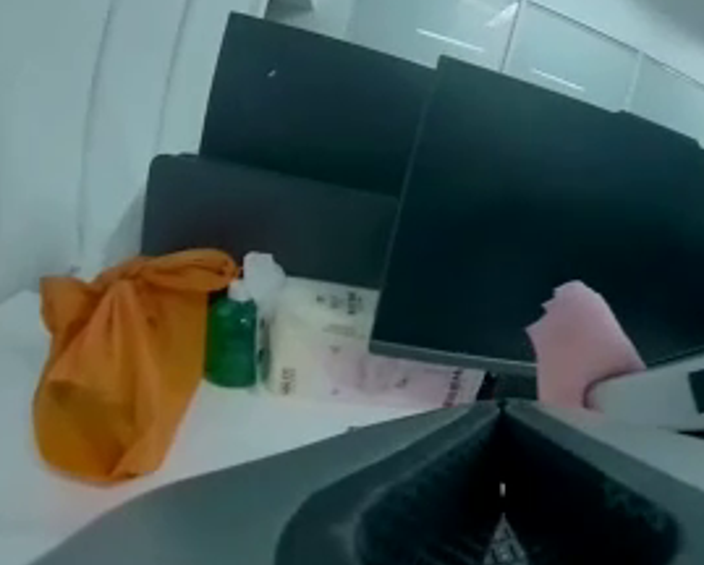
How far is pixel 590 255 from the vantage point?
0.381 metres

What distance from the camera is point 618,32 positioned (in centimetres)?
226.7

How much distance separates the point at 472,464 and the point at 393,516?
0.100ft

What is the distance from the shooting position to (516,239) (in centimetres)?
38.4

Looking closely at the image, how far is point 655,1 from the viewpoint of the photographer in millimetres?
2105

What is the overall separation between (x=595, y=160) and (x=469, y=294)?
0.201m

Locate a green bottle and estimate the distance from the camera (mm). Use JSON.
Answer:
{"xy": [234, 333], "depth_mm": 511}

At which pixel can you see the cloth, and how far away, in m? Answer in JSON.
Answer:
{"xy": [579, 338], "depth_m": 0.185}

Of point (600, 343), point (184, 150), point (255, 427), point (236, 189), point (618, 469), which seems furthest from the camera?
point (184, 150)

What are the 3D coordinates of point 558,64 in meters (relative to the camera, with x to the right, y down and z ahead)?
(1.496, -1.681, 2.430)

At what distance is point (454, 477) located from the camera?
0.090 m

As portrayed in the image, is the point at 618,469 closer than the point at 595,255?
Yes

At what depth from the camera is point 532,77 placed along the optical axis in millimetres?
2490

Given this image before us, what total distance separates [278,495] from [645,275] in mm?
468

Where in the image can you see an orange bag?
(124, 362)

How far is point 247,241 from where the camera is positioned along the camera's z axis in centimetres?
53.9

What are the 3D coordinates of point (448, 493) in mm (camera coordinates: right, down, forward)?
(20, 50, 88)

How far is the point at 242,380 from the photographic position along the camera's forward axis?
1.719 feet

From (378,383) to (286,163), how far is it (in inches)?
13.78

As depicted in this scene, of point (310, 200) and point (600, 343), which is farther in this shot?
point (310, 200)
